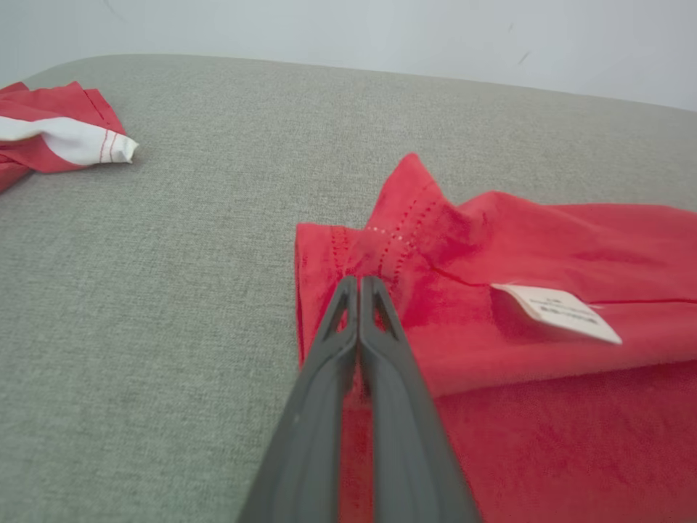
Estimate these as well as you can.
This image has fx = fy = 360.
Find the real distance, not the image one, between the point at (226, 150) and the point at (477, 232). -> 15.7 cm
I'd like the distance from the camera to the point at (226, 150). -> 21.9 cm
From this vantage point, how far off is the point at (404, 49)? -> 51.1 cm
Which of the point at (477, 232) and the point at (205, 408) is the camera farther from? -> the point at (477, 232)
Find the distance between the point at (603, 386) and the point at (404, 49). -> 52.1 cm
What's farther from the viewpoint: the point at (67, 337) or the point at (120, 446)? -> the point at (67, 337)
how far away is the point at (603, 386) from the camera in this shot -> 12.7 cm
